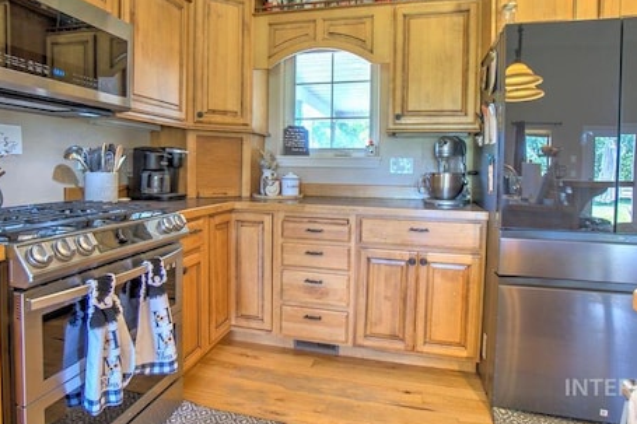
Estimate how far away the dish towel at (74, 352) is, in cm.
128.1
